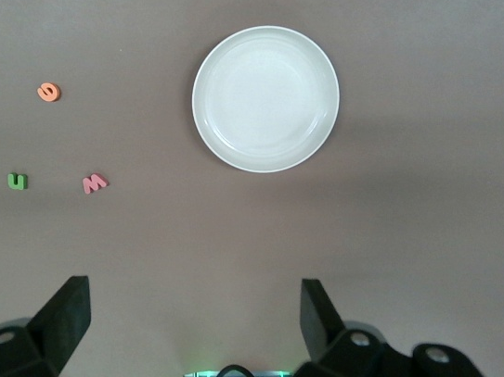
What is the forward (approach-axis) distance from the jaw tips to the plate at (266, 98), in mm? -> 350 millimetres
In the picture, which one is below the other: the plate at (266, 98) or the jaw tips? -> The jaw tips
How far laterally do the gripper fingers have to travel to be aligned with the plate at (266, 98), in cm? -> Right: 7.6 centimetres
